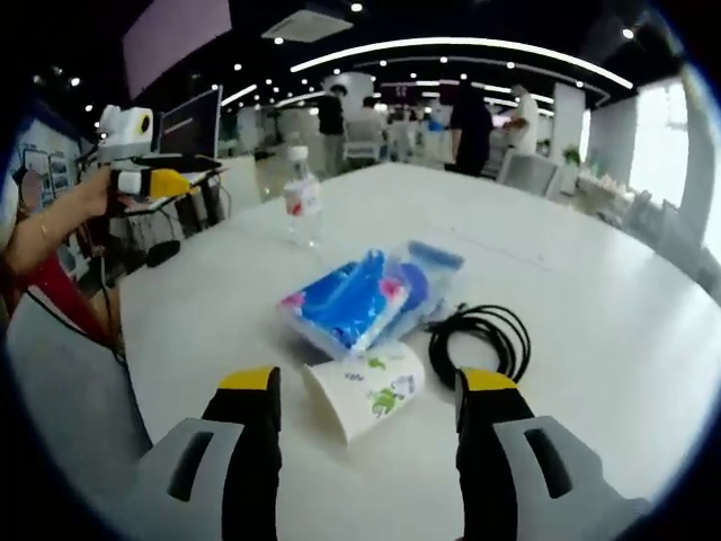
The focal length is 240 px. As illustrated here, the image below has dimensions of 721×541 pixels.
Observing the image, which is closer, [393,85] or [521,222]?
[521,222]

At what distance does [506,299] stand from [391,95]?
347.0cm

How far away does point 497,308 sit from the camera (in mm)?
238

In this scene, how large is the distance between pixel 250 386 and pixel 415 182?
804 millimetres

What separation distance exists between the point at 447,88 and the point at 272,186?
302.1 cm

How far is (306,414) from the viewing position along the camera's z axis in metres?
0.178

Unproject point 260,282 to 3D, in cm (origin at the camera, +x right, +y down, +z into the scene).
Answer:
(-15.6, 2.4, 33.4)

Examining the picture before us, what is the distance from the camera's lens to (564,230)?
0.484 meters

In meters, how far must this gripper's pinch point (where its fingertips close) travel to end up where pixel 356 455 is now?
0.099

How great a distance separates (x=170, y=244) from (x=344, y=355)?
1.647 ft

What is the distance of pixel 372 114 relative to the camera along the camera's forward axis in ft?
7.975

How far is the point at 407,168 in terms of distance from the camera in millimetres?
973

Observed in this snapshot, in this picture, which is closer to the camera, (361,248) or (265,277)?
(265,277)

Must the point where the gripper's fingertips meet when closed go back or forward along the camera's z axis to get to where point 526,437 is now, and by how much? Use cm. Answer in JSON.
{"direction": "back", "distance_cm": 8.4}

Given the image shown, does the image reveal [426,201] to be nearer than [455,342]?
No

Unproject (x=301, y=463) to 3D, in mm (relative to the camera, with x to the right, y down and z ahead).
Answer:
(-51, 158, 137)

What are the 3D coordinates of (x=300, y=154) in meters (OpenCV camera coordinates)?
(-0.101, -0.174, 0.336)

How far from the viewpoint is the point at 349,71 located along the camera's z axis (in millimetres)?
4020

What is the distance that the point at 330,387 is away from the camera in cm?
13.8

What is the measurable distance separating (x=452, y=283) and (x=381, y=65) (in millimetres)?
5925

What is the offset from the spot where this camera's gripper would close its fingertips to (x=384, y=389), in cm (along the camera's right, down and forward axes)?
(0.2, 3.0, 2.2)

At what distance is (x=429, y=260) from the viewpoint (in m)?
0.347

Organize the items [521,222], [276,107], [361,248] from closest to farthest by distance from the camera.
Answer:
[361,248] → [521,222] → [276,107]

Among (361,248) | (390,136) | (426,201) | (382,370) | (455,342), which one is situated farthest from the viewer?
(390,136)

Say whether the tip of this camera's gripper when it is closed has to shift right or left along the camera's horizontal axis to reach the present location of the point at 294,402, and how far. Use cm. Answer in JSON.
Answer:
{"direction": "left", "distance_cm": 7.6}

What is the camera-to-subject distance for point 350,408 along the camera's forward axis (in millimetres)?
133

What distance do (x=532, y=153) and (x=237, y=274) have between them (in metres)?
1.592
